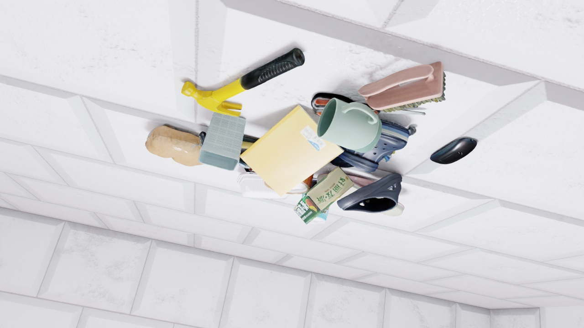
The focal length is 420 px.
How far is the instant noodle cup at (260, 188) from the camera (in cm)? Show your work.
Edges: (241, 192), (287, 195)
Actual size ≈ 14.1 cm
Size in the image = √((287 − 241)² + (195 − 192)²) = 46 px
Depth = focal length × actual size ÷ size in the image = 420 × 14.1 ÷ 46 = 128.7 cm
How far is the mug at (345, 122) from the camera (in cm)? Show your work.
Edges: (321, 115), (380, 135)
Actual size ≈ 12.2 cm
Size in the image = √((380 − 321)² + (135 − 115)²) = 62 px
Depth = focal length × actual size ÷ size in the image = 420 × 12.2 ÷ 62 = 82.6 cm
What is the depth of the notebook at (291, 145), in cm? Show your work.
Edges: (255, 173), (314, 121)
Actual size ≈ 18.1 cm
Size in the image = √((314 − 255)² + (173 − 121)²) = 79 px
Depth = focal length × actual size ÷ size in the image = 420 × 18.1 ÷ 79 = 96.2 cm
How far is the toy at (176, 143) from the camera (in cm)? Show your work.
Edges: (145, 143), (201, 163)
Actual size ≈ 16.3 cm
Size in the image = √((201 − 145)² + (163 − 143)²) = 59 px
Depth = focal length × actual size ÷ size in the image = 420 × 16.3 ÷ 59 = 116.0 cm
